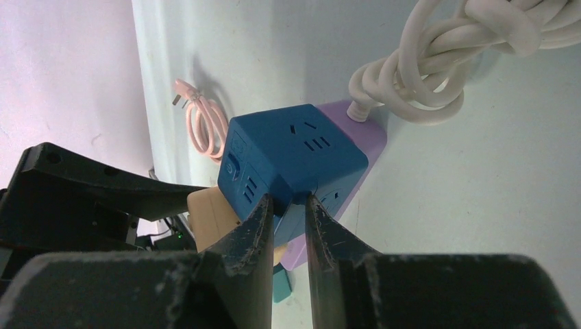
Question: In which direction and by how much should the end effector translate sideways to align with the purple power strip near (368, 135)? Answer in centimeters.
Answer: right by 4.8

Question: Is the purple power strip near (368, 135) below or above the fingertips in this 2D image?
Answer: above

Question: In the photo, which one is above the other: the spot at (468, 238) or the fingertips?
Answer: the fingertips

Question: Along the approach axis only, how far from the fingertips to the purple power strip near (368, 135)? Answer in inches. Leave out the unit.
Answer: 2.0

